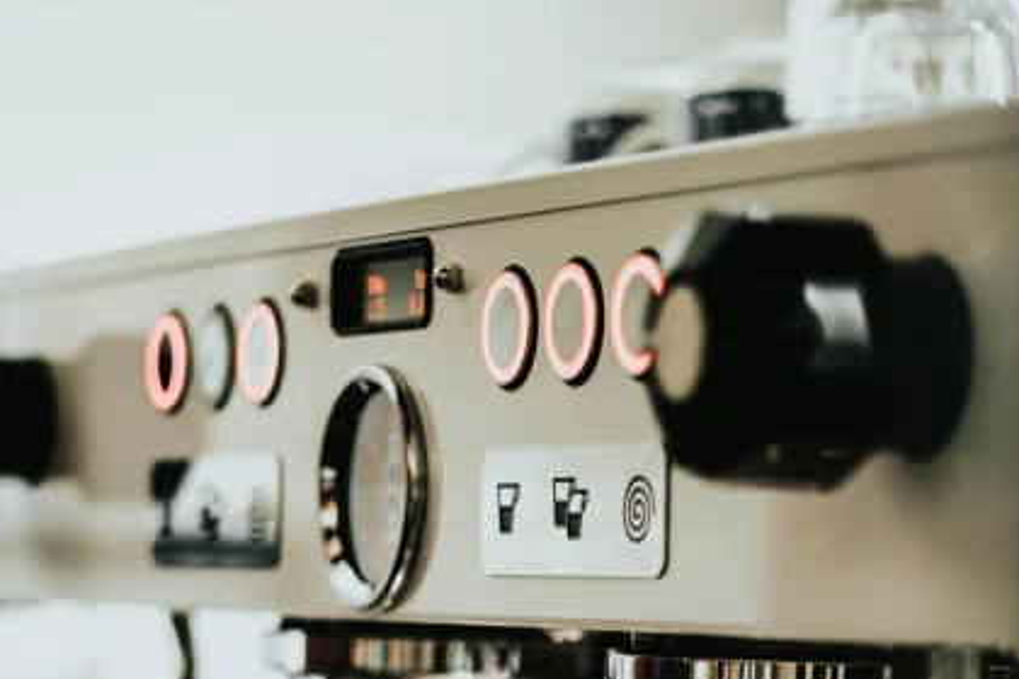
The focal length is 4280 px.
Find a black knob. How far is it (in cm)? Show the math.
Location: (804, 350)
Opposite edges: (651, 343), (971, 360)
Span in pixels = √((971 - 651)² + (360 - 343)²) = 320 px
Actual span ≈ 7.4 cm
Distance from the camera = focal length × actual span / span in pixels = 4280 × 7.4 / 320 = 99.0 cm
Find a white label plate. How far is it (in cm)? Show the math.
Location: (573, 512)
Opposite edges: (481, 512), (665, 510)
Span in pixels = √((665 - 481)² + (512 - 510)²) = 184 px
Actual span ≈ 4.9 cm
Distance from the camera = focal length × actual span / span in pixels = 4280 × 4.9 / 184 = 114.0 cm
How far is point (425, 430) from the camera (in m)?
1.194
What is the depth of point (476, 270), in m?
1.172
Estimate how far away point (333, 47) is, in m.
1.670
